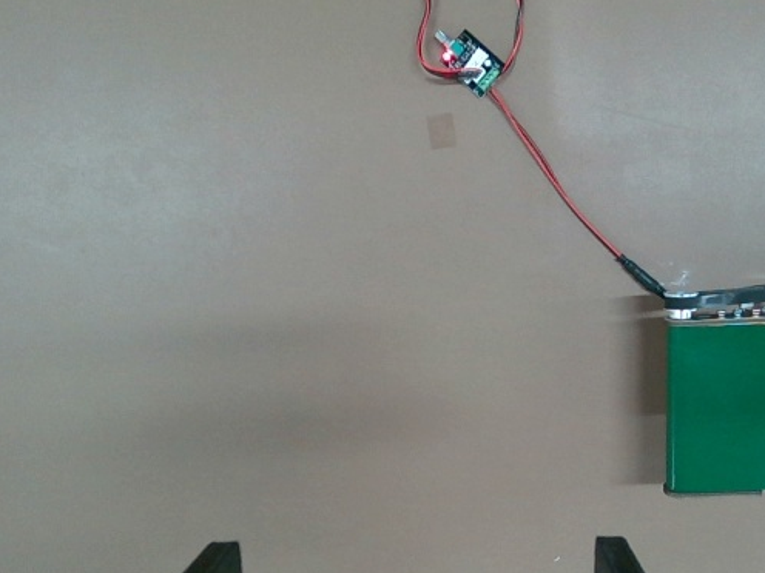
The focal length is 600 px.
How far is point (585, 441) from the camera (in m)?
0.59
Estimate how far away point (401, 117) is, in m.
0.54
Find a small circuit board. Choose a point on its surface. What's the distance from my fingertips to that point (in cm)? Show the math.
Where the fingertips would meet: pixel (422, 552), depth ≈ 16.4 cm
Small circuit board: pixel (463, 51), depth ≈ 52.2 cm
Forward = object depth - fingertip depth = 52.2 - 16.4 = 35.8 cm
Right of the fingertips ≈ 1.4 cm
Down from the fingertips ≈ -30.4 cm
Straight-line distance = sqrt(forward^2 + right^2 + down^2) = sqrt(35.8^2 + 1.4^2 + (-30.4)^2) = 47.0 cm
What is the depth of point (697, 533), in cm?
60.0
